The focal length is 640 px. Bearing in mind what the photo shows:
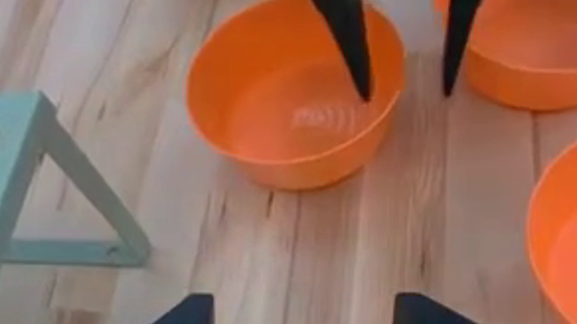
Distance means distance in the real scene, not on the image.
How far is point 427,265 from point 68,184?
225 mm

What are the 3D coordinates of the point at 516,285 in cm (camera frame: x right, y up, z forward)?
(10.7, -5.9, 30.5)

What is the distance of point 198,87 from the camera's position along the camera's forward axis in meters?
0.363

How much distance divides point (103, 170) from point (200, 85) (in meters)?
0.087

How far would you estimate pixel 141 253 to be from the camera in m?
0.346

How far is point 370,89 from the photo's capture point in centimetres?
34.0

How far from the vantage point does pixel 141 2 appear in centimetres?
48.1

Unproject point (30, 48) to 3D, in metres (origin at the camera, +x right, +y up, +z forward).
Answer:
(-0.196, 0.086, 0.480)

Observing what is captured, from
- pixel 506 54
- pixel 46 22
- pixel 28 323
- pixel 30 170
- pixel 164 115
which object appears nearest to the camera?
pixel 30 170

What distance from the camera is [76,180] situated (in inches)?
11.00

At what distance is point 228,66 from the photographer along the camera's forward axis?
15.13 inches

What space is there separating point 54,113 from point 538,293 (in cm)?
23.1

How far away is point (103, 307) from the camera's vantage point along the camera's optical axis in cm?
34.2

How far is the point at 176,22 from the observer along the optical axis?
1.511 feet

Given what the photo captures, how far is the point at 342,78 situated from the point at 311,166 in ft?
0.294

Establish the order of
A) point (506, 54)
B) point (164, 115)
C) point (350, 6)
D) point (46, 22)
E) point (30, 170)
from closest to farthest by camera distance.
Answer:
point (30, 170) < point (350, 6) < point (506, 54) < point (164, 115) < point (46, 22)

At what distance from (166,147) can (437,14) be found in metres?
0.187

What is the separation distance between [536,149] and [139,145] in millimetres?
231

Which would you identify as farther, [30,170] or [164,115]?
[164,115]

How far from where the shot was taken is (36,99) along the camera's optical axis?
0.246 meters

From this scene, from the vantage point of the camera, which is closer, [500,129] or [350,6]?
[350,6]

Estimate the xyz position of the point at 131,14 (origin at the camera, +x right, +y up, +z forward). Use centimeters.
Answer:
(-11.7, 10.8, 47.6)

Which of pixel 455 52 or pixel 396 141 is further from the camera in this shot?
pixel 396 141
